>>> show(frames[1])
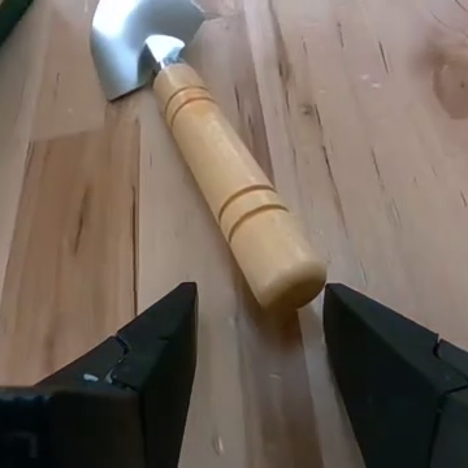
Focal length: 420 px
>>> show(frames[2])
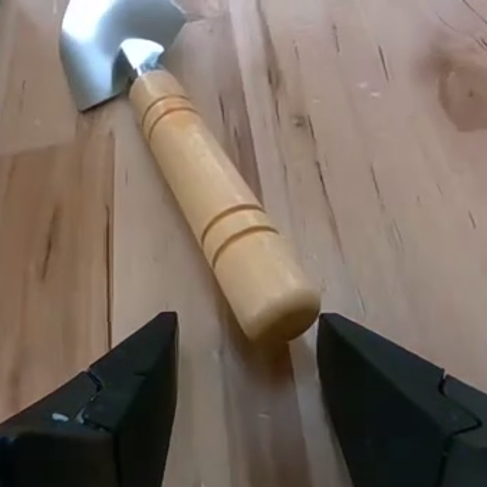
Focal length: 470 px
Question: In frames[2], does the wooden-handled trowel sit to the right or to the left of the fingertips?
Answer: left

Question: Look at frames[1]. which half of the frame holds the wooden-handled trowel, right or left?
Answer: left

